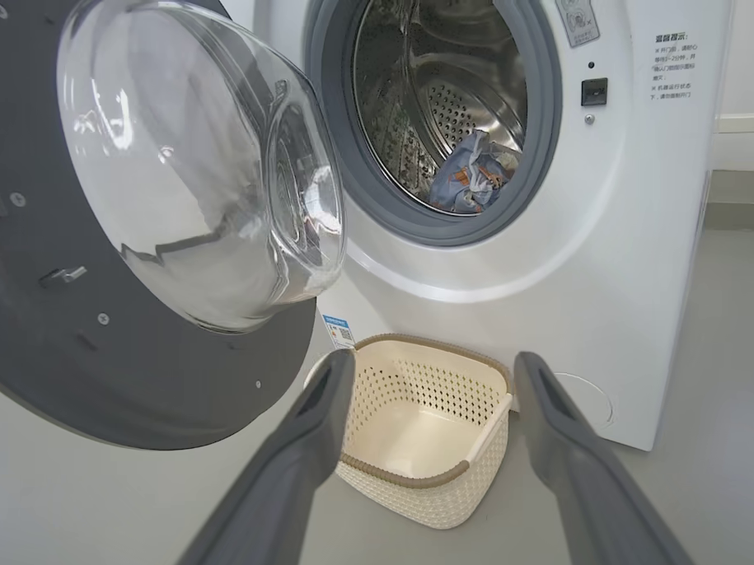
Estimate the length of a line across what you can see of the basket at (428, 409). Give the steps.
True span ≈ 23.5 cm
Edge pixels: (412, 520), (439, 342)
Apparent span = √((439 - 412)² + (520 - 342)²) = 180 px
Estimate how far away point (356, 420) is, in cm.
61.5
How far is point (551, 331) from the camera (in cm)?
47.8
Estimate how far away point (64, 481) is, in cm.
67.8
